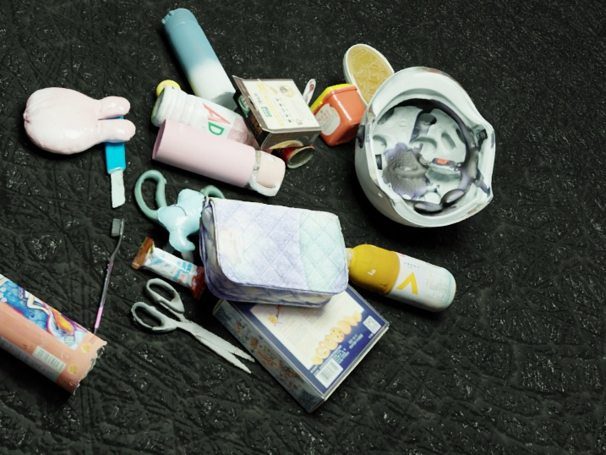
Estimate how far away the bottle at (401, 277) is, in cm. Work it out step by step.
Opposite edges: (347, 259), (454, 296)
Physical span parallel to the image plane ≈ 16.8 cm
Apparent span = √((454 − 347)² + (296 − 259)²) = 113 px
Focal length ≈ 780 px
Distance from the camera = focal length × physical span ÷ apparent span = 780 × 16.8 ÷ 113 = 116.0 cm
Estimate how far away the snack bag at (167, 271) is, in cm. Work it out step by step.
Opposite edges: (137, 252), (205, 285)
Physical span parallel to the image plane ≈ 10.1 cm
Apparent span = √((205 − 137)² + (285 − 252)²) = 76 px
Distance from the camera = focal length × physical span ÷ apparent span = 780 × 10.1 ÷ 76 = 103.7 cm
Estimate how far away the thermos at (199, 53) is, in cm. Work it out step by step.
Opposite edges: (178, 8), (228, 108)
Physical span parallel to the image plane ≈ 19.1 cm
Apparent span = √((228 − 178)² + (108 − 8)²) = 112 px
Distance from the camera = focal length × physical span ÷ apparent span = 780 × 19.1 ÷ 112 = 133.0 cm
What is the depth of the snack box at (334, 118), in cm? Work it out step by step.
Opposite edges: (329, 86), (348, 142)
Physical span parallel to the image plane ≈ 10.2 cm
Apparent span = √((348 − 329)² + (142 − 86)²) = 59 px
Distance from the camera = focal length × physical span ÷ apparent span = 780 × 10.2 ÷ 59 = 134.8 cm
